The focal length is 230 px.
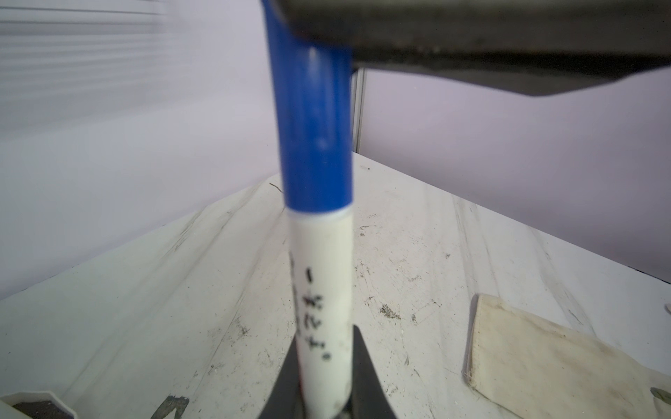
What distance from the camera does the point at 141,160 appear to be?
0.364 metres

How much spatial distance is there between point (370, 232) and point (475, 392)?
0.245 m

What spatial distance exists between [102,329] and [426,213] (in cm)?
52.7

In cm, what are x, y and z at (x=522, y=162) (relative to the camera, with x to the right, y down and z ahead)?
(39.5, -8.5, 48.5)

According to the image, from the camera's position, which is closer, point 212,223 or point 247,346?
point 247,346

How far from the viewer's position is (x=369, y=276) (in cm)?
35.9

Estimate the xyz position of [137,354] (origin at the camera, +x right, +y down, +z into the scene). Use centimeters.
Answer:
(-21.6, 15.6, 26.4)

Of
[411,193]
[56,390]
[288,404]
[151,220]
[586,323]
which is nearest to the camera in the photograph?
[288,404]

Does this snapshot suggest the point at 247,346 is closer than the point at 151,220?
Yes

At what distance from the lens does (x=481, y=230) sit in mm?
448

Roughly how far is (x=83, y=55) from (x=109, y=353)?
0.329 metres

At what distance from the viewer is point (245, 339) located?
0.282 meters

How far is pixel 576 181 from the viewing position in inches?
17.42

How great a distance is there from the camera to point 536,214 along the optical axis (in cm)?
50.0

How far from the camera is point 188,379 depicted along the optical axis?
0.818 feet

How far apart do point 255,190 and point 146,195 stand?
0.622 feet

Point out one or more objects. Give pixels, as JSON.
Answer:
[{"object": "white-barrelled pen", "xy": [324, 290]}, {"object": "blue pen cap", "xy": [311, 138]}]

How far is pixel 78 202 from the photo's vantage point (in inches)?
12.89
